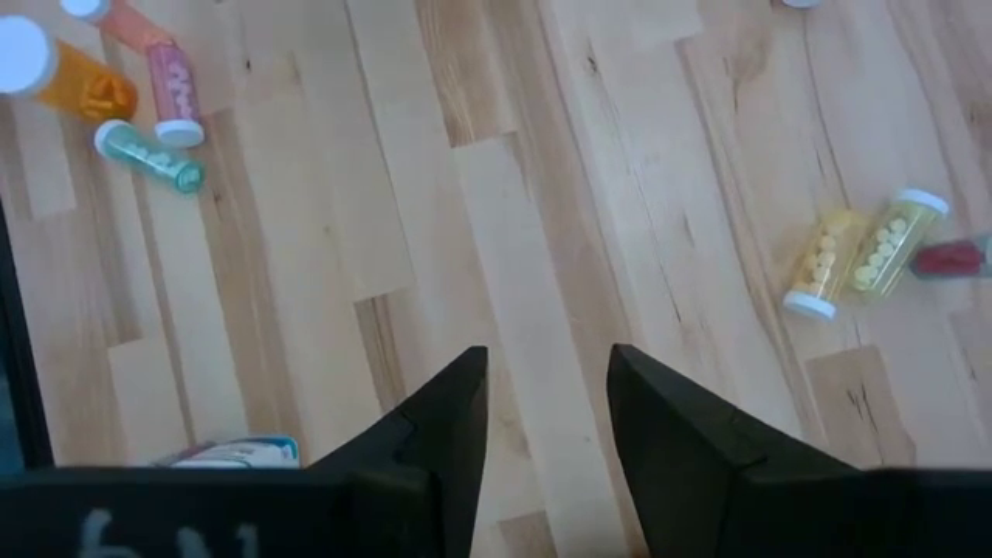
- When the pink bottle at [180, 132] and the cap at [800, 303] are slid together sideways, which edge of the cap at [800, 303] makes contact, left or right?
1: left
2: right
- 1
- If the picture were reflected across its vertical centre line, is the pink bottle at [180, 132] then to the right or left of the cap at [800, 303]?
1: left
2: right
- 2
- If you slide a card upward over the picture from the bottom, which of the pink bottle at [180, 132] or the cap at [800, 303] disappears sooner?
1: the pink bottle
2: the cap
- 2
